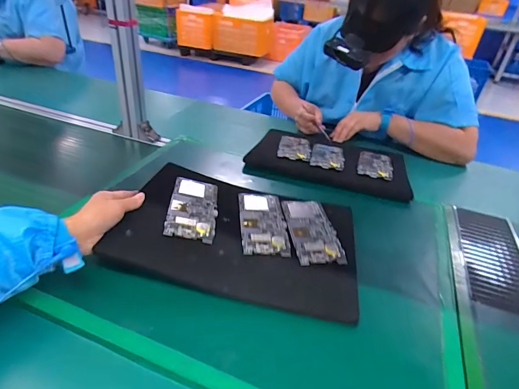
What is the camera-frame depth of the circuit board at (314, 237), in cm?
55.3
